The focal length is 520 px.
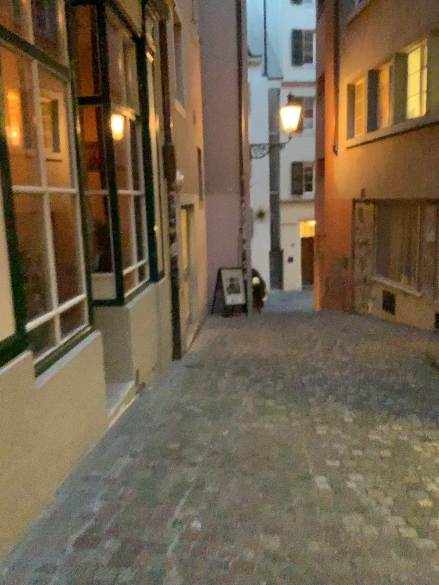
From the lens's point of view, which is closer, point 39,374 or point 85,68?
point 39,374

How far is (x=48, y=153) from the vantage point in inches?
138

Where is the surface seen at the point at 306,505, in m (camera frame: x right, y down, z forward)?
(0.46, 1.13, 2.79)

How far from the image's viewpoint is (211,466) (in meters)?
3.27

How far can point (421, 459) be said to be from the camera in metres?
3.43

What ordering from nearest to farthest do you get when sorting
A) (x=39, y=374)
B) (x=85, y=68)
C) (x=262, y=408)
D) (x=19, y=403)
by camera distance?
(x=19, y=403) < (x=39, y=374) < (x=85, y=68) < (x=262, y=408)

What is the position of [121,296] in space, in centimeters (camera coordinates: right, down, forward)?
(-92, 4, 488)

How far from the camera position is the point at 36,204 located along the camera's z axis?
326 centimetres

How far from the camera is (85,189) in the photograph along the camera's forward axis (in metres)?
4.19

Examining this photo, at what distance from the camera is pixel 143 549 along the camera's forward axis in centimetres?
234

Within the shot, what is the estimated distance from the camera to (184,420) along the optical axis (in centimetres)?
414

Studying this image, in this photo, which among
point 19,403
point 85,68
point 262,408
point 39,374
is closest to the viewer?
point 19,403

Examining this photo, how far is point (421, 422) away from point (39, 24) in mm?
4011

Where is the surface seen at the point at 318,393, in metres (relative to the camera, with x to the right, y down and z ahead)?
(0.92, 0.95, 4.89)

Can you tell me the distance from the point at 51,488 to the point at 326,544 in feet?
4.74

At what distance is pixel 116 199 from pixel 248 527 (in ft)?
10.1

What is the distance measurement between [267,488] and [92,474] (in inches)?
41.0

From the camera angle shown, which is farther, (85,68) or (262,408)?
(262,408)

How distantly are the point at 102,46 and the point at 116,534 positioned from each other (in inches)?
147

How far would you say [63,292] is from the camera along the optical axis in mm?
3657

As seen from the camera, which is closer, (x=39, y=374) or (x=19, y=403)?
(x=19, y=403)

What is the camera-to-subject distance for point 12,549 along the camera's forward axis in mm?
2294

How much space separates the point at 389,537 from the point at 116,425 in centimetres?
219
